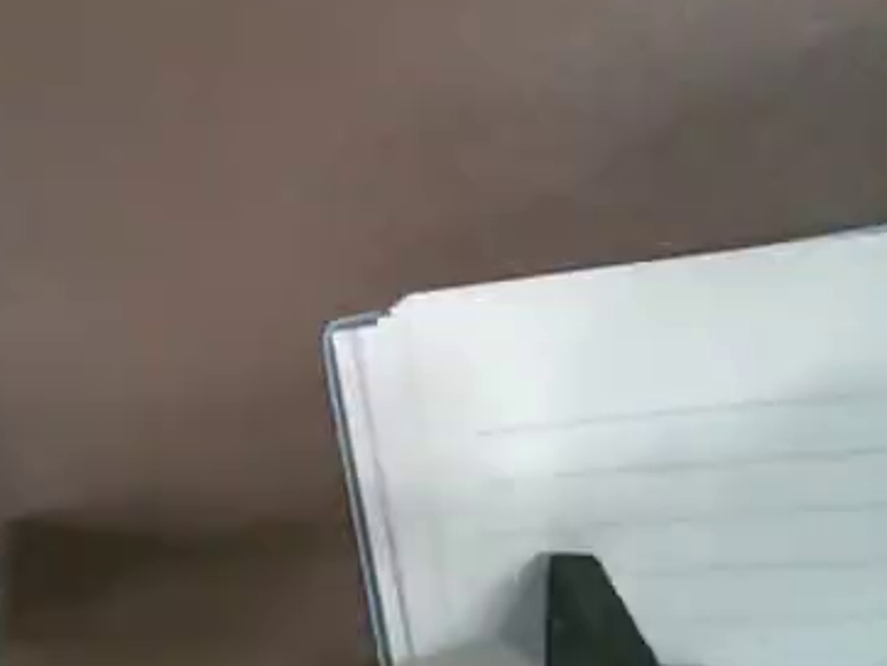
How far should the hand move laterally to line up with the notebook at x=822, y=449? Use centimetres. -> I'd say 8.2 centimetres right.
